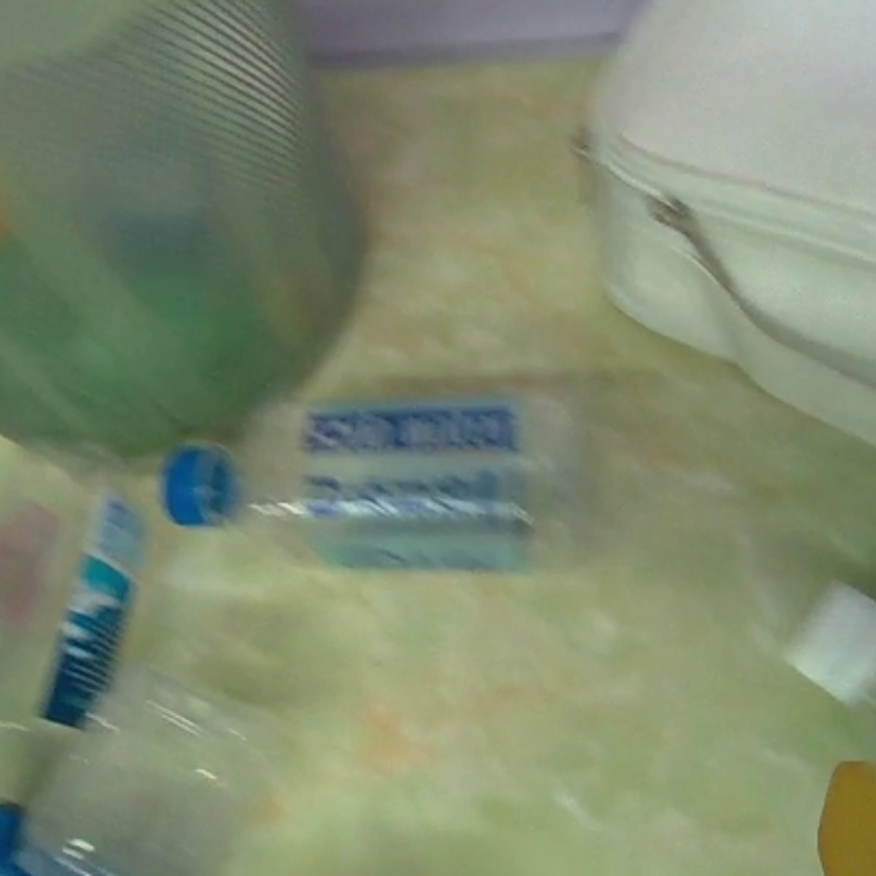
In a right-to-left scan of the image, is the white case seen at (831, 146) met before or after the midpoint? Answer in JSON. Answer: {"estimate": "before"}
Is more or less of the white case seen at (831, 146) found on the photo's left half than on its right half? Answer in JSON. Answer: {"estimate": "less"}
